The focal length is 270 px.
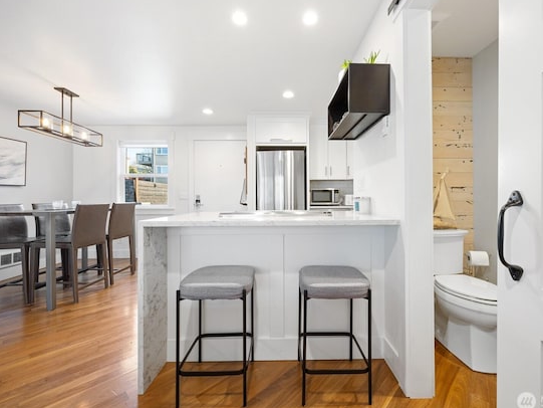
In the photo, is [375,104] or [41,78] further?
[41,78]

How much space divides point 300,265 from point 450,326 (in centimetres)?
116

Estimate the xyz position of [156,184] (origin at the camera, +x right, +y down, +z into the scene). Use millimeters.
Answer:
(-2116, -364, 5161)

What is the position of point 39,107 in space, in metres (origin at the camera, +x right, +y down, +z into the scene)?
(-3.17, -1.34, 3.93)

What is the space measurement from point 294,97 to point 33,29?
254 centimetres

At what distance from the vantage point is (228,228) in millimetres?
1764

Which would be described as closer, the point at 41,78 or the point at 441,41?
the point at 441,41

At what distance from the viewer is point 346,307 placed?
1.75 meters

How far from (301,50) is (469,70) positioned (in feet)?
5.46

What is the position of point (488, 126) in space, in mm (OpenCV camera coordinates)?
(1973, -706, 2325)

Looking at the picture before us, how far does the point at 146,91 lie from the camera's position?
134 inches

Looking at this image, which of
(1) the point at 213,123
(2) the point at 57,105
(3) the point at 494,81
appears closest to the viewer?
(3) the point at 494,81

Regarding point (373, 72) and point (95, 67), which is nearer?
point (373, 72)

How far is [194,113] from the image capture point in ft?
13.8

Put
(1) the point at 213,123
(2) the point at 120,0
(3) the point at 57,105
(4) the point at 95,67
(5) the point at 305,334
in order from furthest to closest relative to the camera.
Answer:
(1) the point at 213,123
(3) the point at 57,105
(4) the point at 95,67
(2) the point at 120,0
(5) the point at 305,334

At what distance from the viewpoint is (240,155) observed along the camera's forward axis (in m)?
4.89

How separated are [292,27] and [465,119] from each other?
1856 millimetres

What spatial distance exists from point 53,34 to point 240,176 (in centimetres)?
304

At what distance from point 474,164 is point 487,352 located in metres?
1.69

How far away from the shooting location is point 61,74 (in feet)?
9.62

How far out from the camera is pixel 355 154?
2.52 meters

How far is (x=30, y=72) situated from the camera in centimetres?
290

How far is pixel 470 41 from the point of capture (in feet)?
7.41
